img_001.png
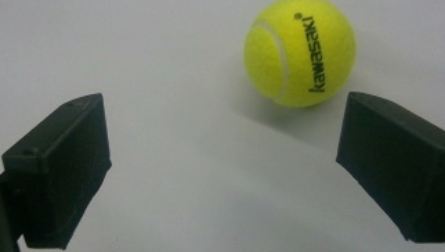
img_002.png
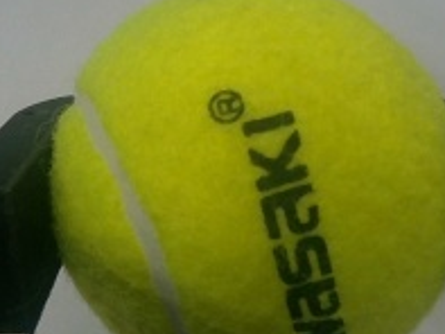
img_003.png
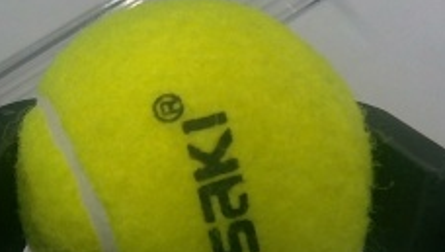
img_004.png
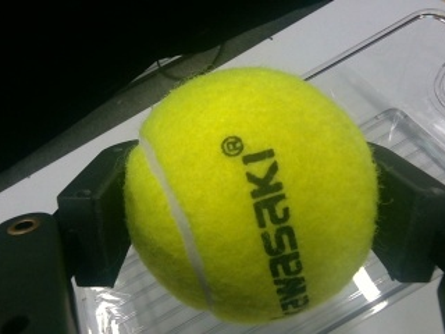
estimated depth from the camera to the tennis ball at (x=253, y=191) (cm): 4.9
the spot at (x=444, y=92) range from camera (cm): 17.5
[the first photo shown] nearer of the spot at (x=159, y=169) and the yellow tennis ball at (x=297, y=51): yellow tennis ball at (x=297, y=51)
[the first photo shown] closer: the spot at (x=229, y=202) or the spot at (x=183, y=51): spot at (x=229, y=202)
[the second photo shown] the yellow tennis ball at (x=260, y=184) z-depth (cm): 4.9
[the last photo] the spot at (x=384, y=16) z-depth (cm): 27.0
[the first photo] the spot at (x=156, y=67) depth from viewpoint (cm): 25.0
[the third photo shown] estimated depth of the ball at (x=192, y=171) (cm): 5.0
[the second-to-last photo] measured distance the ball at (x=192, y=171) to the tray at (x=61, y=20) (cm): 25.9
